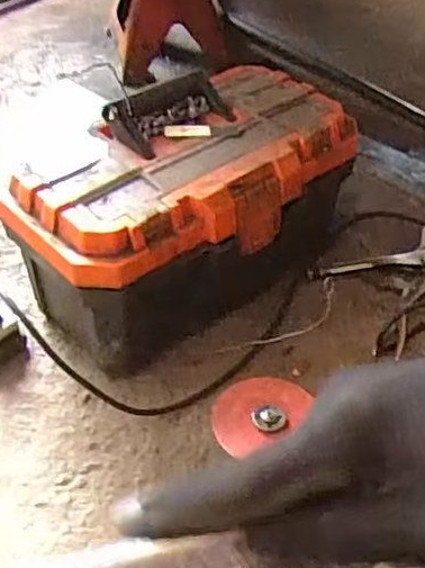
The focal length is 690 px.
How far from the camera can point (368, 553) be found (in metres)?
0.245

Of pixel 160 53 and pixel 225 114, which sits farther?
pixel 160 53

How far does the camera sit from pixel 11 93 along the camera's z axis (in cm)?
126.6

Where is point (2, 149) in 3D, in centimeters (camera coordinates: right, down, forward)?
(-33.6, -21.7, 112.0)

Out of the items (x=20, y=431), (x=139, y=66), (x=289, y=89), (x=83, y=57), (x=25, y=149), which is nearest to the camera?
(x=20, y=431)

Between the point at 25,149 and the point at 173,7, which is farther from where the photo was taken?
the point at 173,7

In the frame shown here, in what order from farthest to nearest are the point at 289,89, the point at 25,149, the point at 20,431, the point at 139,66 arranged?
1. the point at 139,66
2. the point at 25,149
3. the point at 289,89
4. the point at 20,431

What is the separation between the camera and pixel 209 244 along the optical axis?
67.7cm

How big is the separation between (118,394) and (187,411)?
7.5 cm

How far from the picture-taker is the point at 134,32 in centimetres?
122.9

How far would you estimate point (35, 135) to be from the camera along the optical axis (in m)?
1.174

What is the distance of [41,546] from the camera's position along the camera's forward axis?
0.619 metres

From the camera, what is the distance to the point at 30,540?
0.622 m

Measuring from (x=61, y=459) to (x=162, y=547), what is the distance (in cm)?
45.9

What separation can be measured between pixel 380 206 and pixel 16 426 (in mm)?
602

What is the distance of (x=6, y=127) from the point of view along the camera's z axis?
46.83 inches

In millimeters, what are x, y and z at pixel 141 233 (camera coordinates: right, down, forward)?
(-64, -46, 628)

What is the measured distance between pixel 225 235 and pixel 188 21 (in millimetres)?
764

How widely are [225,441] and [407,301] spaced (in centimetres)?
34.7

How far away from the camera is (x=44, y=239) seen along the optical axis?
0.653 meters

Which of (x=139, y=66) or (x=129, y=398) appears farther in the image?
(x=139, y=66)

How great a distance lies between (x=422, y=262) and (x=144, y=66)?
2.189 feet

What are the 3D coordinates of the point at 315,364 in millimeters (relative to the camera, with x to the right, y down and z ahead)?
(117, 92, 781)
